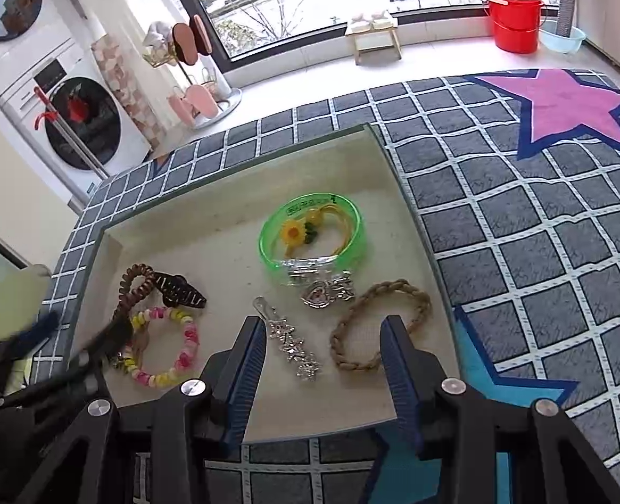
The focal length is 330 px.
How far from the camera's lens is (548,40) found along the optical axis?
1.119 meters

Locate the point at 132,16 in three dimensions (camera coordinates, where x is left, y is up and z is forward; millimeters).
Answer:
(997, 1282, 1250)

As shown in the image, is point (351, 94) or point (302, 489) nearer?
point (302, 489)

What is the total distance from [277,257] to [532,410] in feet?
0.608

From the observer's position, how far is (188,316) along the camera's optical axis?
227 millimetres

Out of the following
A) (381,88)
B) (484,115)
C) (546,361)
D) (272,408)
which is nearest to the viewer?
(546,361)

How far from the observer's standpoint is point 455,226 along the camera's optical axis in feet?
0.675

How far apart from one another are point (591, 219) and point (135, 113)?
2.000 m

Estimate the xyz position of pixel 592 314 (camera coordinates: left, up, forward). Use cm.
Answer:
(-16.5, -3.9, 13.6)

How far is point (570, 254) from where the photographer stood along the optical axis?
0.160m

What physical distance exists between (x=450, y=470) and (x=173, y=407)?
0.064 metres

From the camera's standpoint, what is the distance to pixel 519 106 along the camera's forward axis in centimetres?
24.7

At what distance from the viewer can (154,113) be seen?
1.663 m

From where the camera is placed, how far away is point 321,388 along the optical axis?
0.174 metres

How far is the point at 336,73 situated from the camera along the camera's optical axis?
5.089 ft

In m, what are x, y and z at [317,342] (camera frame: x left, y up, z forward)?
(-0.005, -0.054, 0.190)

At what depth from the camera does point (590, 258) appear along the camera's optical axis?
0.152 meters

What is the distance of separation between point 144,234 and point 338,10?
1.825 m

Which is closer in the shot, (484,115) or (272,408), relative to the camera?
(272,408)

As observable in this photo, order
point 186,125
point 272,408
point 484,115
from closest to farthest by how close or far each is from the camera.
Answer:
point 272,408 < point 484,115 < point 186,125

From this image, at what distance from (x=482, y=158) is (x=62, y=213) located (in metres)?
1.204

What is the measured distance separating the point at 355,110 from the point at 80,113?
1.569 meters

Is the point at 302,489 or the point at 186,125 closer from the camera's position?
the point at 302,489
